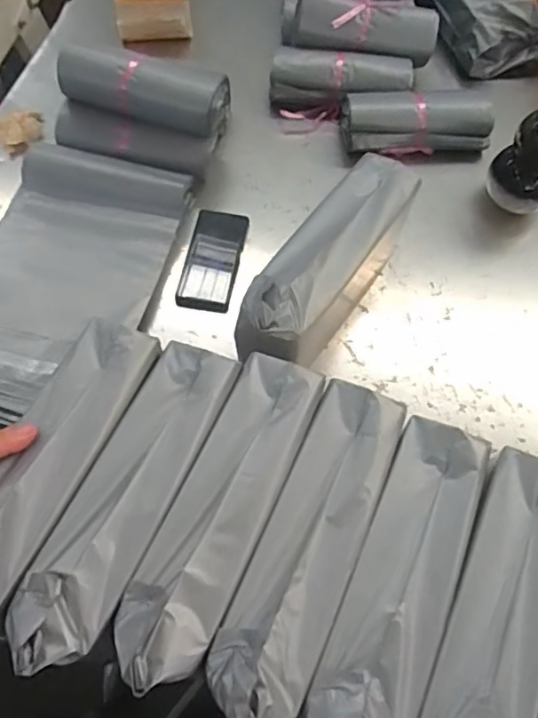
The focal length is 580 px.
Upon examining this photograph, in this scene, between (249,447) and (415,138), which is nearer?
(249,447)

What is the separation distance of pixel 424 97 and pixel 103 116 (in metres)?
0.50

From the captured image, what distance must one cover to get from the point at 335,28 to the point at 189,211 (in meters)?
0.40

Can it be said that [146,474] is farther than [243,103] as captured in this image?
No

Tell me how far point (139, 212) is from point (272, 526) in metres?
0.50

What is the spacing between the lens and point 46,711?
1.25 m

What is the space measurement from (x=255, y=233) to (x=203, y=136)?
15.9cm

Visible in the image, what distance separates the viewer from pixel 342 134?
0.95 meters

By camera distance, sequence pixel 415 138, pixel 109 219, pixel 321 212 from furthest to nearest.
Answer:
pixel 415 138 > pixel 109 219 > pixel 321 212

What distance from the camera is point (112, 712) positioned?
1.28 meters

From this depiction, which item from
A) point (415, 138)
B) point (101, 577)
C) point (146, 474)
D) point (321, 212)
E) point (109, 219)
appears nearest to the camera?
point (101, 577)

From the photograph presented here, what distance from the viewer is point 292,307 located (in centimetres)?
65.3

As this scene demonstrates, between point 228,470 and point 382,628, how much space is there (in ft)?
0.63

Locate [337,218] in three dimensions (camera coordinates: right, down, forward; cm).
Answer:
(8.5, -17.4, 71.6)

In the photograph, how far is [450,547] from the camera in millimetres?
531

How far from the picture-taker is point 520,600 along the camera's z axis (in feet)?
1.70

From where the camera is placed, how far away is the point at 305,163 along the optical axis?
93.1cm

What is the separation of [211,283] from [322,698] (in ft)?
1.75

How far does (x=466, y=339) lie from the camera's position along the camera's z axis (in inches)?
31.42

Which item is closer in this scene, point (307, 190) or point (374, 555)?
point (374, 555)

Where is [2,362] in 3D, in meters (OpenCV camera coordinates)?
(-0.327, 0.003, 0.718)

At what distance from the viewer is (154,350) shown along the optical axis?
0.62m

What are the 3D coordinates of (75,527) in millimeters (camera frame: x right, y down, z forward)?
(-176, 153, 536)
